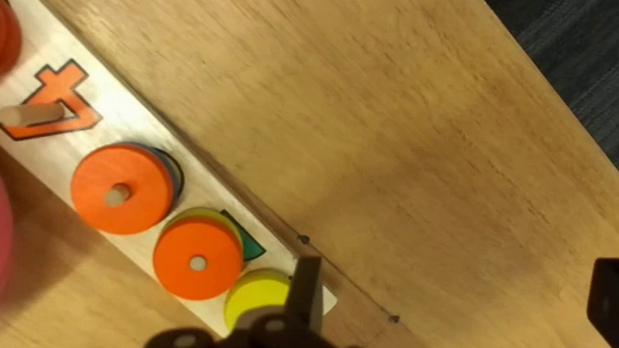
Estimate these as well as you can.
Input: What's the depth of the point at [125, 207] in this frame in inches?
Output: roughly 8.3in
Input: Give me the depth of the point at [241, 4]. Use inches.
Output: roughly 9.0in
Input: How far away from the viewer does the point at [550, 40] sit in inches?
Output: roughly 45.5in
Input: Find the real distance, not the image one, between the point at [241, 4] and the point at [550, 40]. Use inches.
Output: roughly 44.4in
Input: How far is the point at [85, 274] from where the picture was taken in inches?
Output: roughly 9.7in
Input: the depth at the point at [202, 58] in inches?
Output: roughly 9.2in
